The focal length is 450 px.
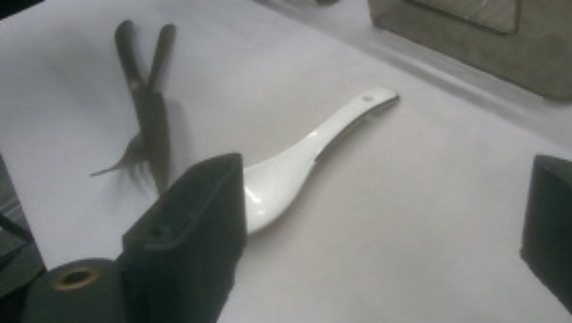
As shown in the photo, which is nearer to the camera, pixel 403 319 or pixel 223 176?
pixel 223 176

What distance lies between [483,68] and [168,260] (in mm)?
230

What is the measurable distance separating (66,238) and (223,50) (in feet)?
0.546

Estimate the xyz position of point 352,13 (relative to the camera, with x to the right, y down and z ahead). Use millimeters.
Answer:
(50, -111, 327)

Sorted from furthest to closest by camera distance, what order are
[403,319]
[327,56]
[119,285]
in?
[327,56] > [403,319] > [119,285]

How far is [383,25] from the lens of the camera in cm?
29.9

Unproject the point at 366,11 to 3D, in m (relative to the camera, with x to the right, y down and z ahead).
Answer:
(0.061, -0.112, 0.324)

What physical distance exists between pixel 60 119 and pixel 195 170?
0.281 metres

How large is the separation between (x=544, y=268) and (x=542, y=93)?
0.166 metres

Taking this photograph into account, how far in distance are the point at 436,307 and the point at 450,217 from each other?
1.68 inches

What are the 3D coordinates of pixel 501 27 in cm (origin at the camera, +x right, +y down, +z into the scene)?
(11.1, -6.9, 21.5)

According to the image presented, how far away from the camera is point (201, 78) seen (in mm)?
322

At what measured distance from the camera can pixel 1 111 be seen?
363mm

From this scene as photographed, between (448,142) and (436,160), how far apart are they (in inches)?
0.53

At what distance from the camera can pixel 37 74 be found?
0.387m

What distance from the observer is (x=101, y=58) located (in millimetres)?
380

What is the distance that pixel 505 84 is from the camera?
236 mm

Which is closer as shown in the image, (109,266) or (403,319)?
(109,266)

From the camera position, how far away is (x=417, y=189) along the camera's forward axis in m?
0.209

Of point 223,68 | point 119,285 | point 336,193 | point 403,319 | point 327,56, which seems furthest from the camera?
point 223,68

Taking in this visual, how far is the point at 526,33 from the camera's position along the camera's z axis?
20.4cm

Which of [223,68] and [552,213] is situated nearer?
[552,213]

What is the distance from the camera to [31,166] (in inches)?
12.11
